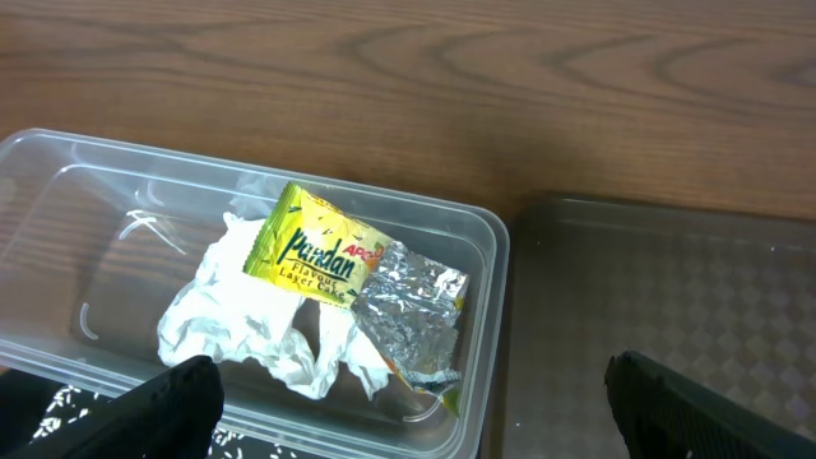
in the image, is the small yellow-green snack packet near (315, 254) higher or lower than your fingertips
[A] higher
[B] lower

[A]

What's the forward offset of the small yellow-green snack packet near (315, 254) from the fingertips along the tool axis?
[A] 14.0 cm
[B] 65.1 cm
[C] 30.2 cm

[A]

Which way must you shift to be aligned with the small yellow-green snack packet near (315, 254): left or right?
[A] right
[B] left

[B]

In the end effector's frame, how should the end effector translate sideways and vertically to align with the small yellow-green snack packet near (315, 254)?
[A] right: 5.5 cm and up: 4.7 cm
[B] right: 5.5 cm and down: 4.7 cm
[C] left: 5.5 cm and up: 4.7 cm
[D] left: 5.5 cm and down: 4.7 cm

[D]

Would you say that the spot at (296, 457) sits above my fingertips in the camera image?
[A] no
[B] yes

[A]

